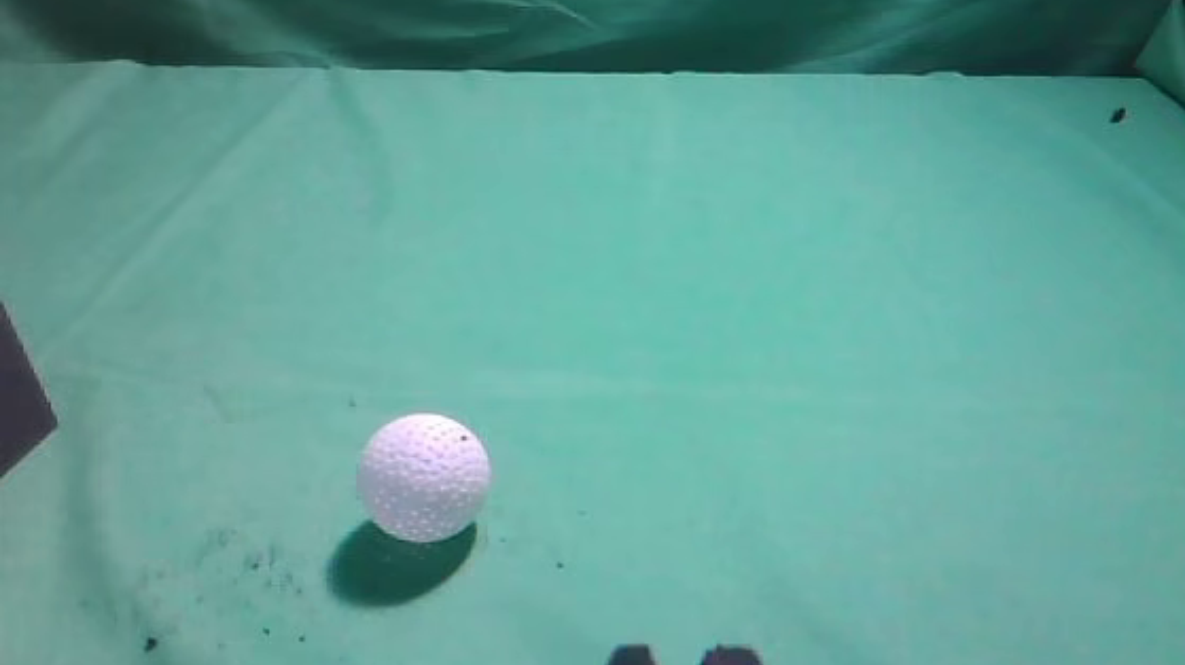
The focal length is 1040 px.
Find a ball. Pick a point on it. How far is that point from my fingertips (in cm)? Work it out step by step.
Where the fingertips would meet: at (673, 637), depth ≈ 12.1 cm
Ball: at (420, 466), depth ≈ 31.4 cm
Ahead = object depth - fingertip depth = 31.4 - 12.1 = 19.3 cm
Right of the fingertips ≈ -7.8 cm
Down from the fingertips ≈ -1.1 cm
Total distance = sqrt(ahead^2 + right^2 + down^2) = sqrt(19.3^2 + (-7.8)^2 + (-1.1)^2) = 20.8 cm
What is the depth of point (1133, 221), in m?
0.479
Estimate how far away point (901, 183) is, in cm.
51.9
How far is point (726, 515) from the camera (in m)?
0.339
